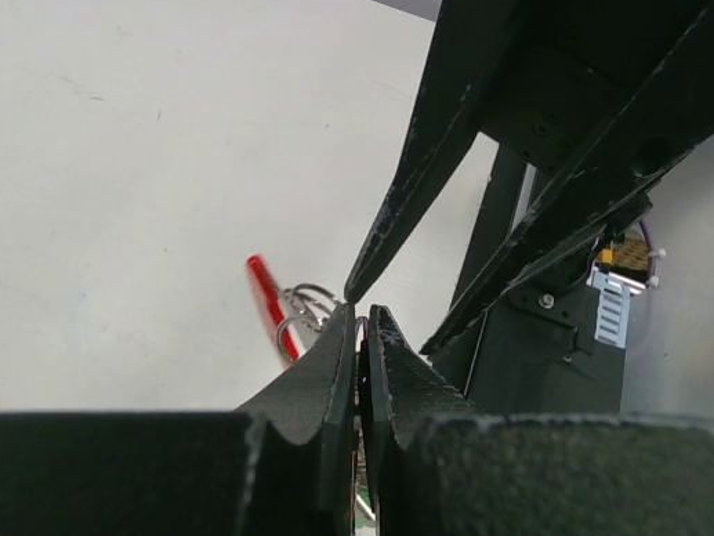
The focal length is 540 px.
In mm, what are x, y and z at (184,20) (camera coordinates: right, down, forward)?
(-201, -289, 625)

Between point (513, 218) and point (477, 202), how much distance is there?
40 mm

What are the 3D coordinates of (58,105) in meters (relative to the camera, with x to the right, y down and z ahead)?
(-0.305, -0.166, 0.552)

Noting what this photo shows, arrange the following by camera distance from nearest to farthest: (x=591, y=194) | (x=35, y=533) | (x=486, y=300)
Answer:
(x=35, y=533) → (x=591, y=194) → (x=486, y=300)

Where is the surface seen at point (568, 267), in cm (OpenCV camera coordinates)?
(20.1, -0.1, 51.0)

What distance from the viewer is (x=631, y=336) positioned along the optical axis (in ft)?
1.633

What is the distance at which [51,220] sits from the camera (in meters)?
0.494

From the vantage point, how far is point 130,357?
0.446m

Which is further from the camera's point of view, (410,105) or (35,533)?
(410,105)

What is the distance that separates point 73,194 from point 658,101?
513 millimetres

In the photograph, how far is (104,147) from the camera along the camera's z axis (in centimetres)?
53.6

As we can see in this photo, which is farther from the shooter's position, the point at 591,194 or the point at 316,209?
the point at 316,209

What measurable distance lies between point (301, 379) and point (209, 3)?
666 mm

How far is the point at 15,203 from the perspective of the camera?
497 millimetres

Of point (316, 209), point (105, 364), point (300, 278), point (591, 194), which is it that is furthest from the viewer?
point (316, 209)

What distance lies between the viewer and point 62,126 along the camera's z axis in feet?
1.776

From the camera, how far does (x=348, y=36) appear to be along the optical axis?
641 mm

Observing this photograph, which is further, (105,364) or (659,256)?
(659,256)

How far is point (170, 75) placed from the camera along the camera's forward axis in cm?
58.6

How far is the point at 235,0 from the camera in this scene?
64.8 cm

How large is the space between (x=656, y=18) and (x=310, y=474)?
0.426ft

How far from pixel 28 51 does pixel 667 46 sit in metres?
0.651

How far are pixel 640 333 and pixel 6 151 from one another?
62.8 cm
